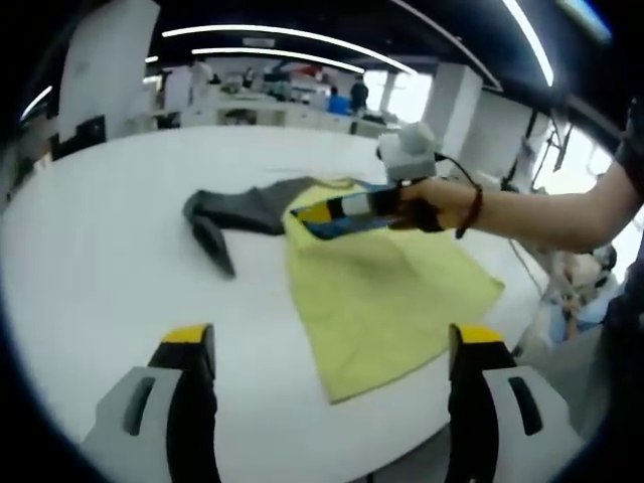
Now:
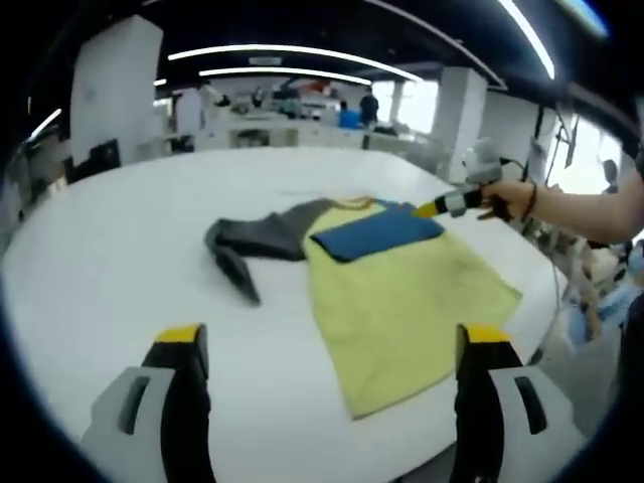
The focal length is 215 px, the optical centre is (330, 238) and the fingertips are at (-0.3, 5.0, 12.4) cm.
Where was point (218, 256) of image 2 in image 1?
[196, 226]
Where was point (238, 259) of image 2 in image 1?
[216, 230]
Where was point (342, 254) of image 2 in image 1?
[322, 231]
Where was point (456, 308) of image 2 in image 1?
[438, 295]
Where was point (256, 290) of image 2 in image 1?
[232, 262]
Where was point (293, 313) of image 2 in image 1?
[269, 289]
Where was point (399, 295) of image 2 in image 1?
[380, 276]
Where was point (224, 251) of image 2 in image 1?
[202, 221]
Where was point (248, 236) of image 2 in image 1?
[227, 209]
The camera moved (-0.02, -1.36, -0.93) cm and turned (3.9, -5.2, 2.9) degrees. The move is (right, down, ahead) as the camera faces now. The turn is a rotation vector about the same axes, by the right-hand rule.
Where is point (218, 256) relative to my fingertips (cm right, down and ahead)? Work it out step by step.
Match in image 1: (196, 226)
Lens distortion: too large to triangulate
Depth by eye ~ 29.2 cm
Right of the camera ~ -16.7 cm
Down from the camera ~ 2.7 cm
From the fingertips = (right, down, depth) - fingertips = (-16.7, 2.7, 29.2) - (-0.3, 5.0, 12.4) = (-16.4, -2.3, 16.8) cm
Between the fingers? no
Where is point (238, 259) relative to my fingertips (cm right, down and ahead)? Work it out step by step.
Match in image 1: (216, 230)
Lens distortion: small
With the camera's turn undone = (216, 230) rotated by (-3.9, 5.2, -2.9) degrees = (240, 250)
Disparity in y = 250 - 259 = -9 px, too small to triangulate
Depth by eye ~ 27.9 cm
Right of the camera ~ -12.7 cm
Down from the camera ~ 2.9 cm
From the fingertips = (right, down, depth) - fingertips = (-12.7, 2.9, 27.9) - (-0.3, 5.0, 12.4) = (-12.4, -2.1, 15.5) cm
Between the fingers? no
